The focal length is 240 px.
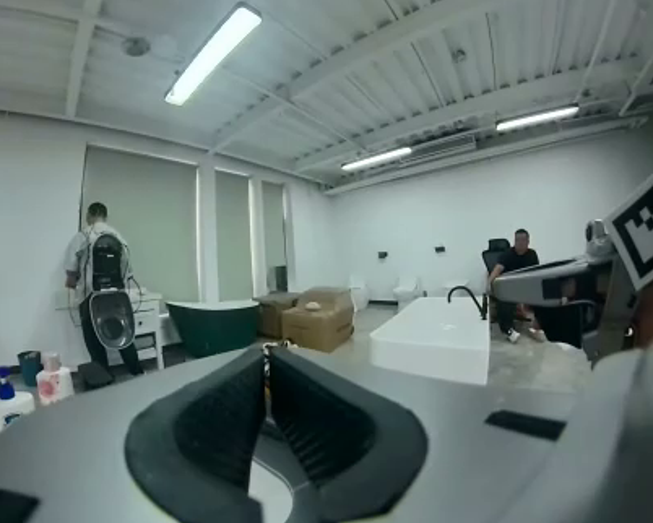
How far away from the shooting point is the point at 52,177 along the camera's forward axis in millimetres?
1399

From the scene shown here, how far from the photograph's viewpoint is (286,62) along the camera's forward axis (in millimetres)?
1758

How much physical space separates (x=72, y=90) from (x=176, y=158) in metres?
1.628

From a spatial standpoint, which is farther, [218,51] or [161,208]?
[161,208]

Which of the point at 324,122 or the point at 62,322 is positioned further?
the point at 324,122

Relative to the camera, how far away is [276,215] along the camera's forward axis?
429.8 centimetres

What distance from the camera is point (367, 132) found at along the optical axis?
3412mm

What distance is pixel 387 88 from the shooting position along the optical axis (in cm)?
237.8

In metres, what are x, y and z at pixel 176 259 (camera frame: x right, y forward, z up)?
(-1.899, 2.747, -0.018)

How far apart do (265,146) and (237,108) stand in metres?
1.163

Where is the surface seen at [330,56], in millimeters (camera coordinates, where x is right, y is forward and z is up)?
(141, 1770, 1812)

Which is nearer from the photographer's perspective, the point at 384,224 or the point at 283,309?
the point at 283,309

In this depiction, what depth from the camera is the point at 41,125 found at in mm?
1176

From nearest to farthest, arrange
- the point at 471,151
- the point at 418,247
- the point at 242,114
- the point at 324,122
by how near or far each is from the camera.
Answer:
the point at 242,114
the point at 324,122
the point at 471,151
the point at 418,247

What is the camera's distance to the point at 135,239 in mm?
2292

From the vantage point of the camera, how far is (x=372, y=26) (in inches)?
58.16

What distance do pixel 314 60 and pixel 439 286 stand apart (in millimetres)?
4059

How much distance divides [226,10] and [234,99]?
115.9cm

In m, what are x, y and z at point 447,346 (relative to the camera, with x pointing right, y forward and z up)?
(0.704, 1.415, -0.494)

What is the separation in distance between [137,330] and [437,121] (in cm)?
419.8

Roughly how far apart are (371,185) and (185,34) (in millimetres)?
4253

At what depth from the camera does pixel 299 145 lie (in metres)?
3.636

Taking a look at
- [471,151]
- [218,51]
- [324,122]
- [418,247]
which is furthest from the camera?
[418,247]
